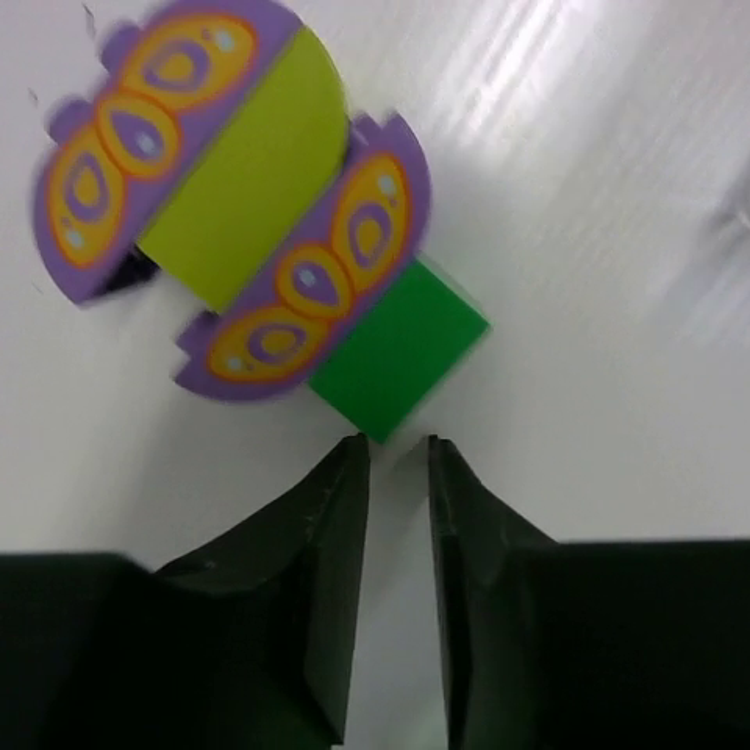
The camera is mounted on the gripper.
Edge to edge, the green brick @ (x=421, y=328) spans 1.8 cm.
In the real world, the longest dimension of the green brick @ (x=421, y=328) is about 3.1 cm.
